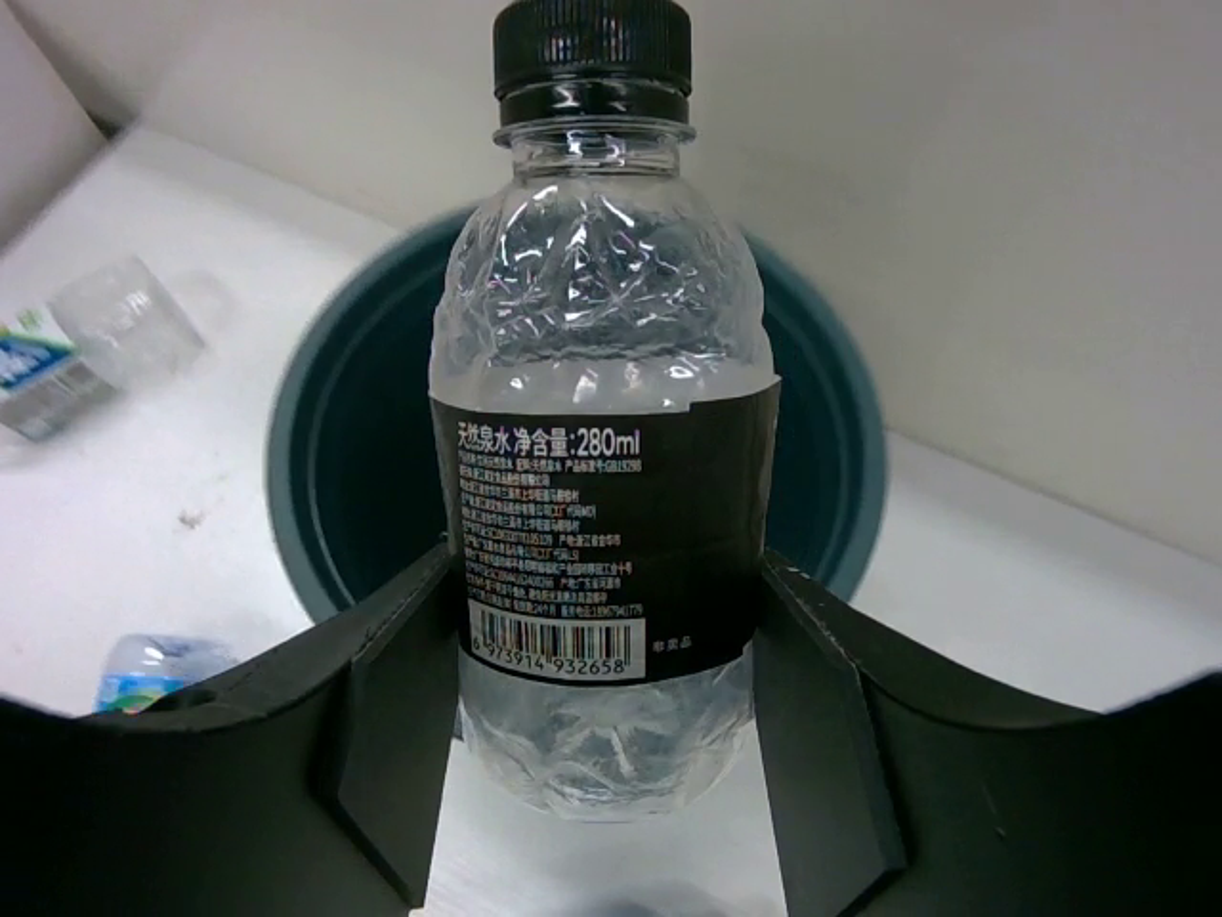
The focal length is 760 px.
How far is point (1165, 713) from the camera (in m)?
0.037
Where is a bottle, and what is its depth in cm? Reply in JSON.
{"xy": [604, 381], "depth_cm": 10.8}
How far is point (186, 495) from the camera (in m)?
0.531
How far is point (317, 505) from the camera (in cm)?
28.1
